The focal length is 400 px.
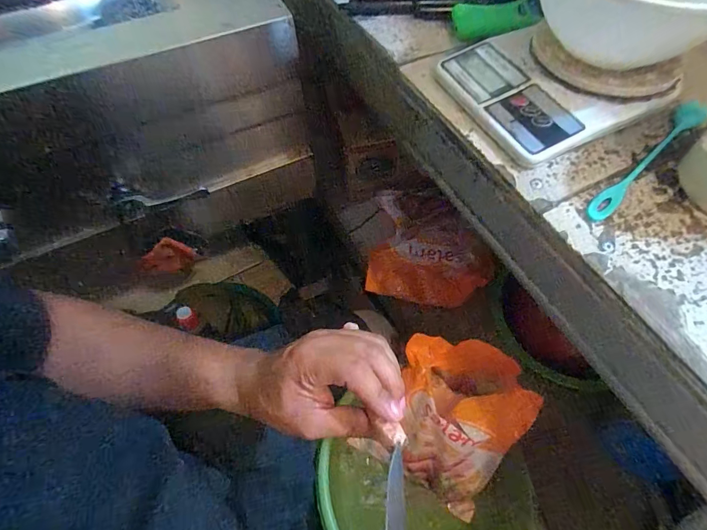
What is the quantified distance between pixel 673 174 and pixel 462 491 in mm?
485

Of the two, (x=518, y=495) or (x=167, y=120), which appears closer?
(x=167, y=120)

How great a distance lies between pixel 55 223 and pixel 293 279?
40.4cm

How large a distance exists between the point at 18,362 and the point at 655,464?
0.708m

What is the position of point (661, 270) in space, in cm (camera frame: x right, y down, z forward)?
(22.1, 0.4, 27.2)

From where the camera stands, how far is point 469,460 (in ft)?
1.775

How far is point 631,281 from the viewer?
26.9 centimetres

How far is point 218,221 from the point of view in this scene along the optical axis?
668 mm

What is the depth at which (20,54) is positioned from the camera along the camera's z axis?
0.531 m

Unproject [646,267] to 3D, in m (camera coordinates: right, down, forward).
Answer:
(0.211, 0.002, 0.274)

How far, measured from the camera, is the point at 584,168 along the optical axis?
0.324 meters

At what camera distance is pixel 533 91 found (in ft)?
1.124

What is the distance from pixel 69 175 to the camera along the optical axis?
1.678ft

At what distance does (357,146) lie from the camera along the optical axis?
674 mm

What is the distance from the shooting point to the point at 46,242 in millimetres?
555

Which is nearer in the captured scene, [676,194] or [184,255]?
[676,194]

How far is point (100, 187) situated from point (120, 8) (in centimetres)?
22.1

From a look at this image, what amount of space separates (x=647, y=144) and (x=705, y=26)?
0.095 metres

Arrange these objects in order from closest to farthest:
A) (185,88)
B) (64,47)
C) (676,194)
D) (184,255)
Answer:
1. (676,194)
2. (185,88)
3. (64,47)
4. (184,255)

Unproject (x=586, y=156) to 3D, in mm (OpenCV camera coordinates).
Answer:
(201, -93, 331)

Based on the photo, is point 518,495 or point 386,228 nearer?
point 518,495

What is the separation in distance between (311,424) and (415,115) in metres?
0.304

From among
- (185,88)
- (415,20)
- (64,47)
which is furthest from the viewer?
(64,47)
